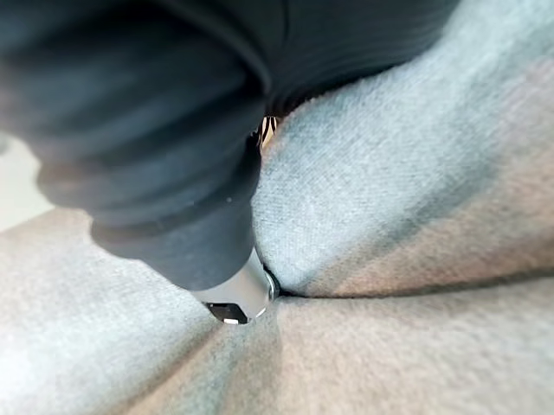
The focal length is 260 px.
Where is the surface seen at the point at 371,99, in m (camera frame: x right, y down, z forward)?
(0.025, -0.029, 0.064)

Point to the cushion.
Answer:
[389, 207]

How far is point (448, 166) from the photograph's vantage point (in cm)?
6.2

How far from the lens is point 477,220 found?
0.06m

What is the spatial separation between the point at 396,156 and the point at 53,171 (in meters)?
0.07

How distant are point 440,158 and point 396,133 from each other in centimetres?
1.2

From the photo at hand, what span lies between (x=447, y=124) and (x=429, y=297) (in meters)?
0.04

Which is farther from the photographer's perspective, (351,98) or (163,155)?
(351,98)

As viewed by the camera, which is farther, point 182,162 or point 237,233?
point 237,233

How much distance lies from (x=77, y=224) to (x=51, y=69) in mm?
83

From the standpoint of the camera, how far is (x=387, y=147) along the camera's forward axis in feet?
0.22

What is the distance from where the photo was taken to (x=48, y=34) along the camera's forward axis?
3.0cm

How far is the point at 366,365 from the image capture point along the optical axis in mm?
61

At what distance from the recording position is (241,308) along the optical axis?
0.302 ft

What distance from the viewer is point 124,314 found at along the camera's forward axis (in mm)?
95

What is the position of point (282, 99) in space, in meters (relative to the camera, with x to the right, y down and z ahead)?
(0.003, -0.029, 0.063)

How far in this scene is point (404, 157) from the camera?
0.07 metres
